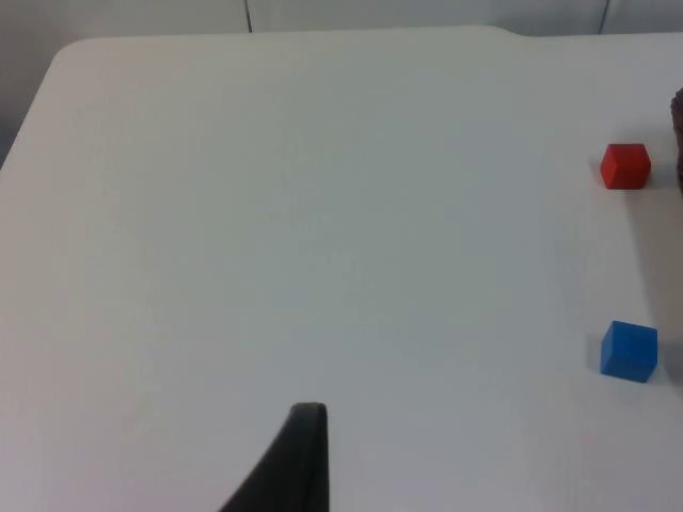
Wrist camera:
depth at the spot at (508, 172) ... 58.2 centimeters.
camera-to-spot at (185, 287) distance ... 50.6 centimeters.
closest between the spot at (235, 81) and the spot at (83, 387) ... The spot at (83, 387).
